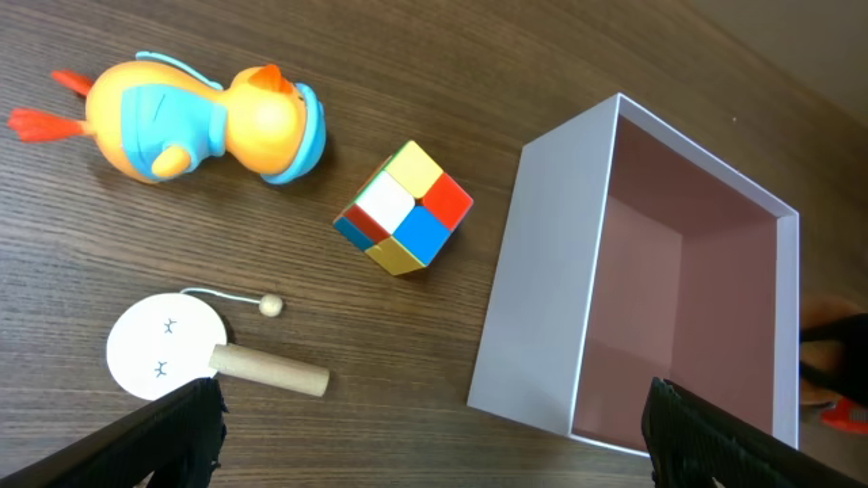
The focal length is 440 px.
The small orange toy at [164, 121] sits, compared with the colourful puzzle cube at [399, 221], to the left in the photo.
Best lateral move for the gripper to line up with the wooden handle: left.
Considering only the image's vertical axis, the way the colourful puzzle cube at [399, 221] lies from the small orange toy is down.
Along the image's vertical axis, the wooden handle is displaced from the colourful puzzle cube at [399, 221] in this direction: down.
